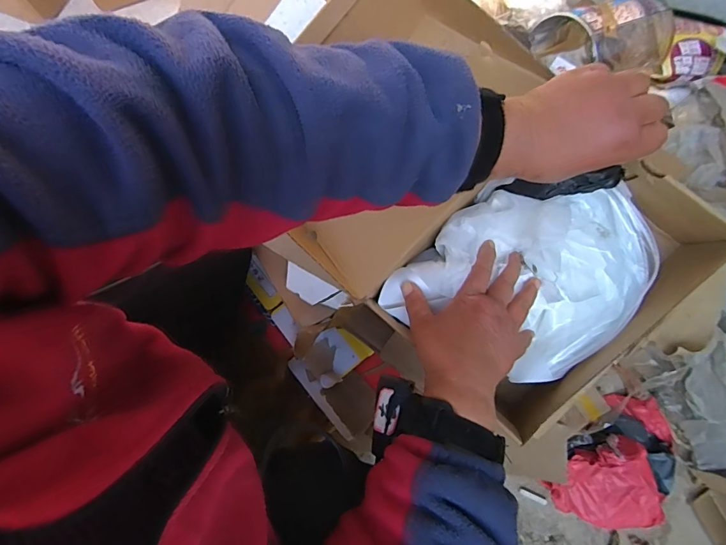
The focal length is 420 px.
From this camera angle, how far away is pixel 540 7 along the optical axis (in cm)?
80.7

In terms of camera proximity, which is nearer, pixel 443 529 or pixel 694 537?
pixel 443 529

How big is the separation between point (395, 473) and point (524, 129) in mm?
273

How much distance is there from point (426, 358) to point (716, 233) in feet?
1.008

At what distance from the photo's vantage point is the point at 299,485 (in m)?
0.404

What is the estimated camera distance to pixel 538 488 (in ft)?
2.140

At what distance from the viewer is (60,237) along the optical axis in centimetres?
17.5

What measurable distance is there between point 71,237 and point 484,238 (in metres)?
0.361

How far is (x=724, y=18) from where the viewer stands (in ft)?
2.486

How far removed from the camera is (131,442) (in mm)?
190

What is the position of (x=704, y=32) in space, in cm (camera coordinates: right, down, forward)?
(58.2, -40.9, 72.3)

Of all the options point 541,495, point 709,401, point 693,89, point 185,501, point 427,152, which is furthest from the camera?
point 693,89

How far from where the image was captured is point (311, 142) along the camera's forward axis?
24.1 cm

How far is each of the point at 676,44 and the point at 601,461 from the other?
68.5 centimetres

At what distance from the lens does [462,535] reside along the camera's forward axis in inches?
10.90

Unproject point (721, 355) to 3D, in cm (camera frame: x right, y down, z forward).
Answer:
(49.8, 11.5, 58.9)

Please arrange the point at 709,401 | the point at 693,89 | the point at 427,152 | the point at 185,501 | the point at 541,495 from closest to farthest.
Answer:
1. the point at 185,501
2. the point at 427,152
3. the point at 709,401
4. the point at 541,495
5. the point at 693,89

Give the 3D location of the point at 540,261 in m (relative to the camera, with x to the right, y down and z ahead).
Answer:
(0.174, -0.011, 0.417)

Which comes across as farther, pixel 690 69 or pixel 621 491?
pixel 690 69

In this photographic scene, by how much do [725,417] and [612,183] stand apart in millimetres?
422

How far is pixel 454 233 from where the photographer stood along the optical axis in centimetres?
42.7

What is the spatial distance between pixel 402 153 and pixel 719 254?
34.1 centimetres

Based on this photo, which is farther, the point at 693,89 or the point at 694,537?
the point at 693,89
